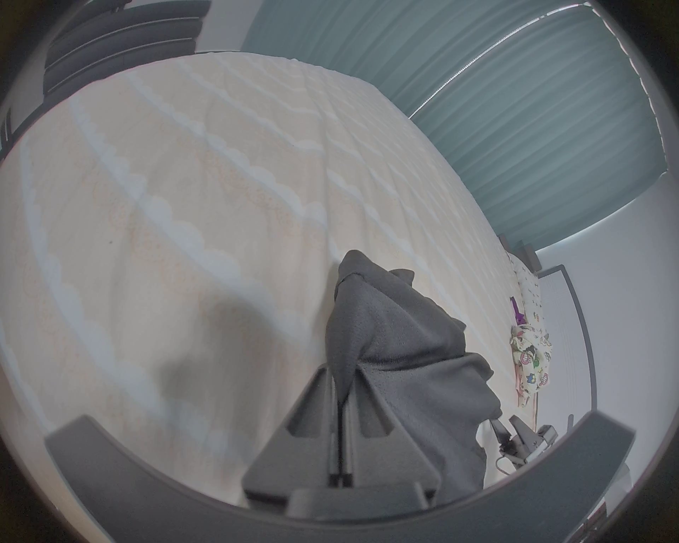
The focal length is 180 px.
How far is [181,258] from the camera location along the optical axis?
8.0 cm

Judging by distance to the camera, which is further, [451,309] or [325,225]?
[451,309]

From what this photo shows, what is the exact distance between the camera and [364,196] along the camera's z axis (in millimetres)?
193

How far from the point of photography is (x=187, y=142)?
0.099 meters

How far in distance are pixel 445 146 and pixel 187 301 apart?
1.632 m

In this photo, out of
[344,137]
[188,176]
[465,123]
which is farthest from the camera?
[465,123]

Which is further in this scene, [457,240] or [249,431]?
[457,240]

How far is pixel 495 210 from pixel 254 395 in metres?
1.913

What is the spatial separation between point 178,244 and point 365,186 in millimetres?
191

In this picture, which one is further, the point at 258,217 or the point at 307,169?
the point at 307,169

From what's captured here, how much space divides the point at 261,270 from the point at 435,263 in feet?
0.753

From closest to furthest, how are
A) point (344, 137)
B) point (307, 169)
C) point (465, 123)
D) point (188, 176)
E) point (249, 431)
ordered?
point (249, 431) → point (188, 176) → point (307, 169) → point (344, 137) → point (465, 123)

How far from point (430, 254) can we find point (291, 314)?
0.214 m

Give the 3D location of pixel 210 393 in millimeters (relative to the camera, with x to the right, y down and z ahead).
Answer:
(-61, 58, 66)

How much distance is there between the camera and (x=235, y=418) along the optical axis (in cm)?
6.7

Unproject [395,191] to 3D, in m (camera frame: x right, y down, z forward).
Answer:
(0.084, -0.116, 0.247)

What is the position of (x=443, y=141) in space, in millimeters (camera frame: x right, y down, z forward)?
(776, -960, 1056)

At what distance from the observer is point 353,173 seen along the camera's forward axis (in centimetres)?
20.0

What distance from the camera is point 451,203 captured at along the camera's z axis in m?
0.451

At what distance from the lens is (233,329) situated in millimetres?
84

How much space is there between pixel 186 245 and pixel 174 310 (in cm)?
3.6

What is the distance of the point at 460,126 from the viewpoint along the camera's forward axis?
3.031ft

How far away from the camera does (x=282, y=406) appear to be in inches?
3.19
